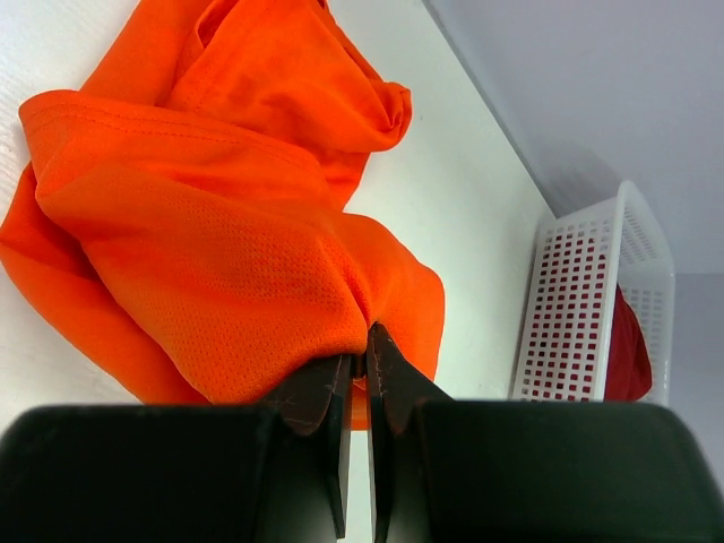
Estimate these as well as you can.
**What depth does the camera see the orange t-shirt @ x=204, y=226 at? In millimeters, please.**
135

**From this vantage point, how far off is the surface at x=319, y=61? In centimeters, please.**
28.4

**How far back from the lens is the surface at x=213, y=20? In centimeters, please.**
24.3

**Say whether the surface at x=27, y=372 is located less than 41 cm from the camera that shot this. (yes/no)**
Yes

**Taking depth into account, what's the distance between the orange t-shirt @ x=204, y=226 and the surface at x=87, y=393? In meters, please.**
0.129

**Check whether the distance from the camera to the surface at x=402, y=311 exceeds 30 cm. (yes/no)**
No

